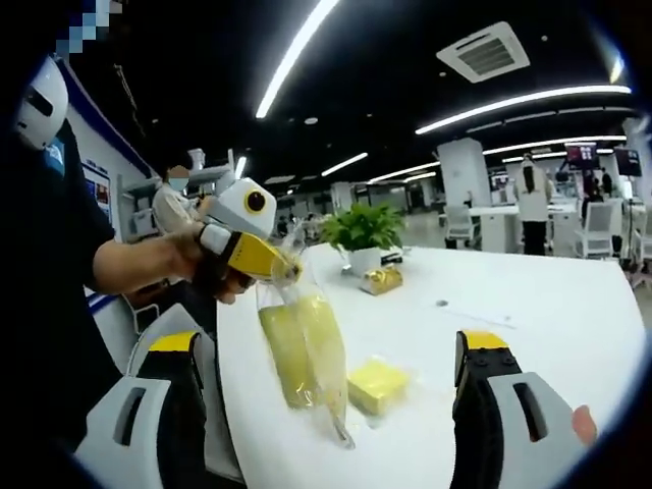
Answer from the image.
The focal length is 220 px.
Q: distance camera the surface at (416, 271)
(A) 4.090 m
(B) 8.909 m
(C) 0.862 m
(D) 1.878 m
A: C
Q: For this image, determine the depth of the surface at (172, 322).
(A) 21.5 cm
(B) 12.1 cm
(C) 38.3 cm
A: C
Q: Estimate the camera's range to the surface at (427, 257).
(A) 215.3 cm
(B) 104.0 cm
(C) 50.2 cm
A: B
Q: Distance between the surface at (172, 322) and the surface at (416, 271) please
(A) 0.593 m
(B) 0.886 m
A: B
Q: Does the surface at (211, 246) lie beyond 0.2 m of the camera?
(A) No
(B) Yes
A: A
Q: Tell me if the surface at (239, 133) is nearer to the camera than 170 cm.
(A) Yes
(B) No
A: B
